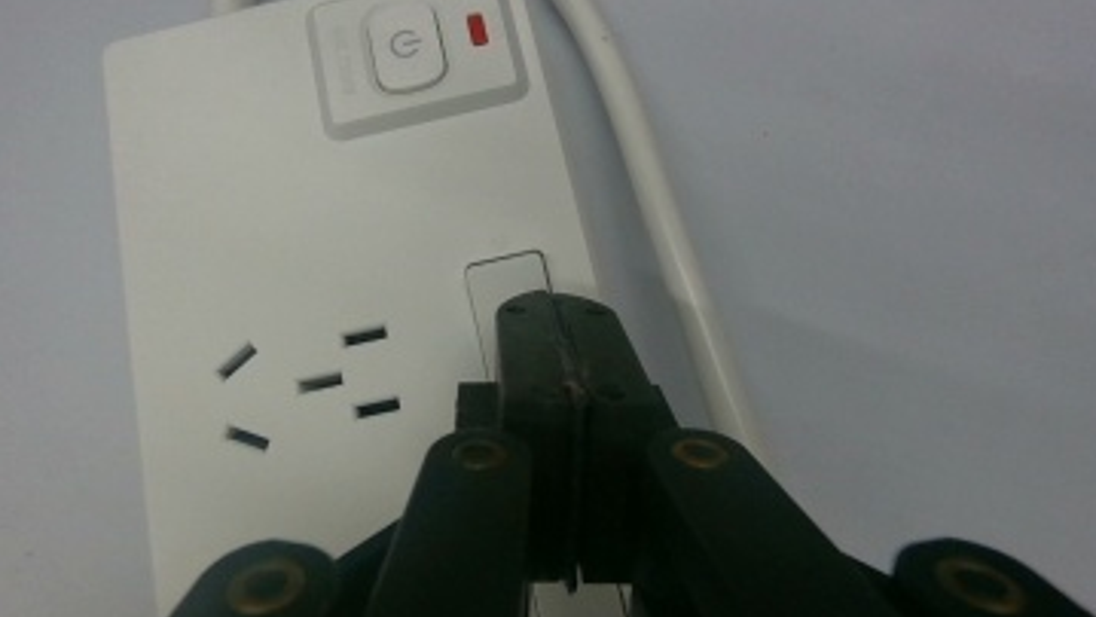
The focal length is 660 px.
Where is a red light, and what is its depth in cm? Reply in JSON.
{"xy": [480, 35], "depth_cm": 12.2}
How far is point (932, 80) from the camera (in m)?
0.14
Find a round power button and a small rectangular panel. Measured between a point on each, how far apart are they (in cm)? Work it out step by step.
Round power button: pixel (401, 47), depth ~ 12.2 cm
Small rectangular panel: pixel (511, 285), depth ~ 11.4 cm
Difference across the image ~ 4.9 cm
Depth difference = 12.2 - 11.4 = 0.8 cm
Total distance = sqrt(difference across the image**2 + depth difference**2) = sqrt(4.9**2 + 0.8**2) = 5.0 cm
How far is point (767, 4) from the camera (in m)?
0.14
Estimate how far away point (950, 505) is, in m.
0.12
